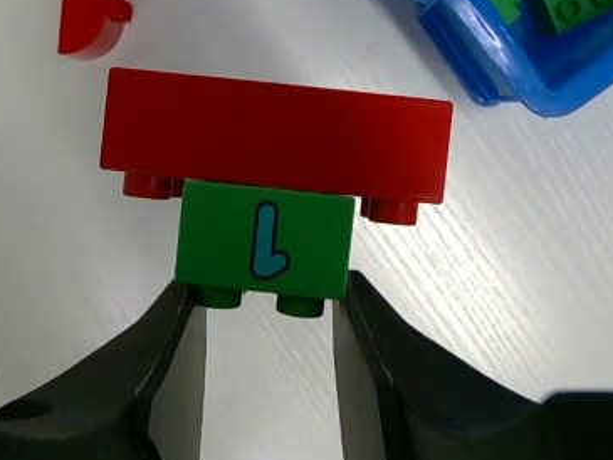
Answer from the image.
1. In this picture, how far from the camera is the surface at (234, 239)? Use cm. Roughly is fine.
The camera is 12 cm from the surface at (234, 239).
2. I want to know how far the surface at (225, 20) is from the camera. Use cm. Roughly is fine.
The surface at (225, 20) sits about 30 cm away.
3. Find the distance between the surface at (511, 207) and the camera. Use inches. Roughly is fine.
Looks like 12 in.
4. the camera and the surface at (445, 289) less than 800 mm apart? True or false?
True.
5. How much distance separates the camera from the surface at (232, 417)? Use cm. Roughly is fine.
33 cm, roughly.
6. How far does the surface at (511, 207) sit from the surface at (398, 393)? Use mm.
My estimate is 251 mm.
